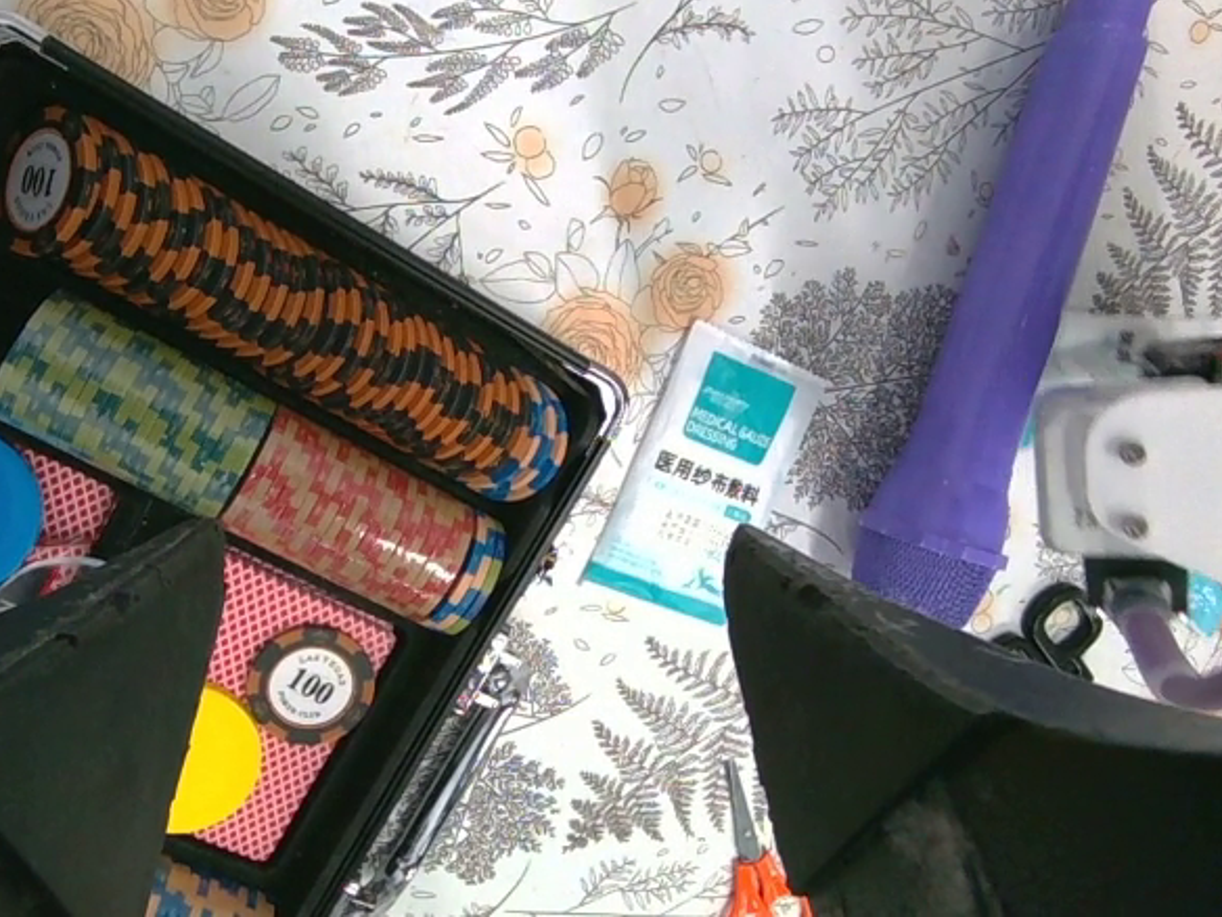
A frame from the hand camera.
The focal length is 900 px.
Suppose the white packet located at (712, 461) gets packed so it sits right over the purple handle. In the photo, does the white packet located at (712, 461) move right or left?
Right.
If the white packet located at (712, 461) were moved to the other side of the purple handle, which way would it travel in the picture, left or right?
Right.
